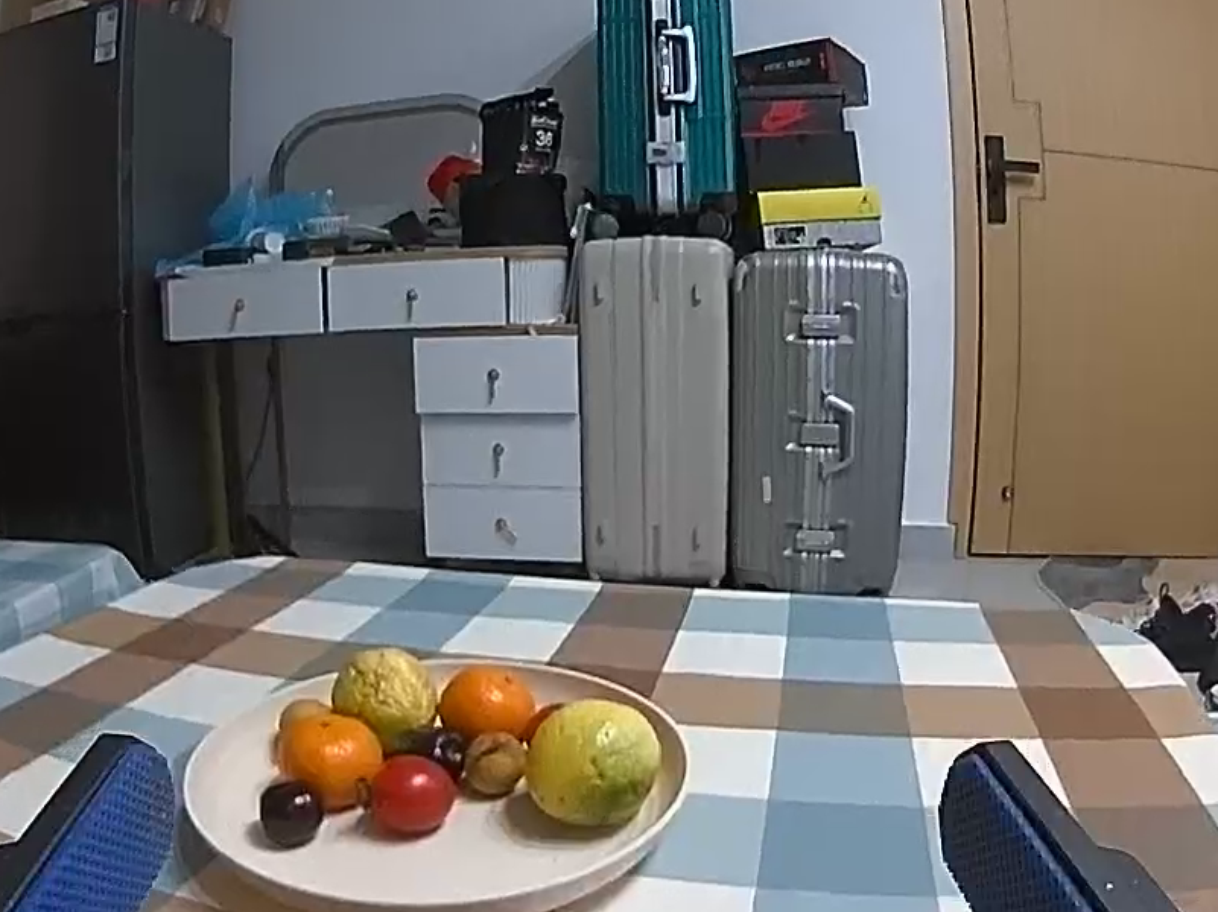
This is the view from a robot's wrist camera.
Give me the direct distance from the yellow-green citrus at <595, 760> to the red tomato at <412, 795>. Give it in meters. ~0.069 meters
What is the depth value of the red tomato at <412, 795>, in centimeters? ~32.9 centimeters
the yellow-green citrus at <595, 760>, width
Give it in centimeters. ~5.2 centimeters
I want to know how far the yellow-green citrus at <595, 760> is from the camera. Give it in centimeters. ~32.6 centimeters
